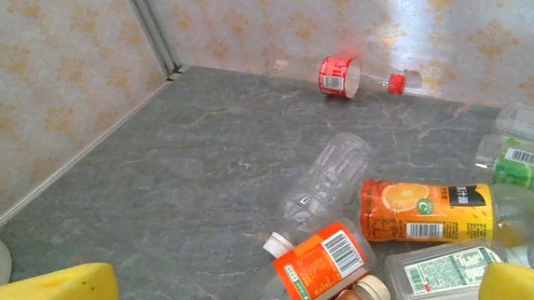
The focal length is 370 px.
the orange-label bottle at column 398, row 211 lateral position vs fingertips: 4 inches right
TCP to the orange-label bottle at column 398, row 211 along tool axis: 9 inches
